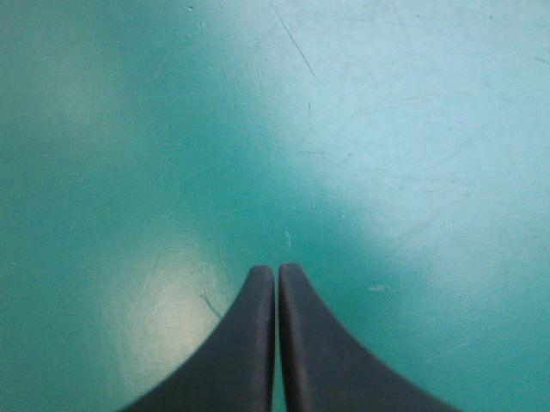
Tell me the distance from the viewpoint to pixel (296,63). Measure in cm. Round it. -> It's about 23 cm away.
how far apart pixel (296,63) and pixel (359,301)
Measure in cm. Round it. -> It comes to 13 cm.
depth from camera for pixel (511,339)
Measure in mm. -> It's about 200 mm away.
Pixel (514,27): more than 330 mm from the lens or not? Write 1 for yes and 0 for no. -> 0
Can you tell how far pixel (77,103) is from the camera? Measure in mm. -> About 242 mm.
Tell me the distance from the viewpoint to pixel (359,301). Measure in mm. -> It's 211 mm away.
